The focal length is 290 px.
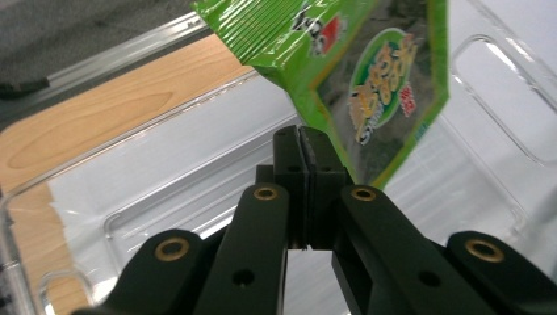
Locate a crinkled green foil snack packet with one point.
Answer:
[368, 79]

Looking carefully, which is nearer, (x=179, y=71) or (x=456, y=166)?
(x=456, y=166)

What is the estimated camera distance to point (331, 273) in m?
0.183

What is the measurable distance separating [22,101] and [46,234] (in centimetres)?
104.3

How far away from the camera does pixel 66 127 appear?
23.3 centimetres

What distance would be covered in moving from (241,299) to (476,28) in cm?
30.0

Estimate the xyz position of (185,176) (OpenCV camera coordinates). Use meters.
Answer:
(-0.065, 0.013, 0.201)

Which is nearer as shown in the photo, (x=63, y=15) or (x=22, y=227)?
(x=22, y=227)

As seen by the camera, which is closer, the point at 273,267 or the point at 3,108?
the point at 273,267

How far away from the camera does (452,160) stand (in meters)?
0.208

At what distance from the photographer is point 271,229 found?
2.53 inches

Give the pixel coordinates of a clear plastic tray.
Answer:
(199,172)

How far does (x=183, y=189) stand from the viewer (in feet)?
0.649

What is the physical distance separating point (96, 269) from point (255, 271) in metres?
0.178

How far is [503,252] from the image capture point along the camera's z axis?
0.059m

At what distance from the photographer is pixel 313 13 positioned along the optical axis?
11.2 cm

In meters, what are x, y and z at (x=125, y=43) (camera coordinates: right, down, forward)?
(-0.547, -0.407, 1.011)

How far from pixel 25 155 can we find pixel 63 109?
0.046m

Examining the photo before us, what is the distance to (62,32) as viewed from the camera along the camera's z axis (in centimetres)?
102.0
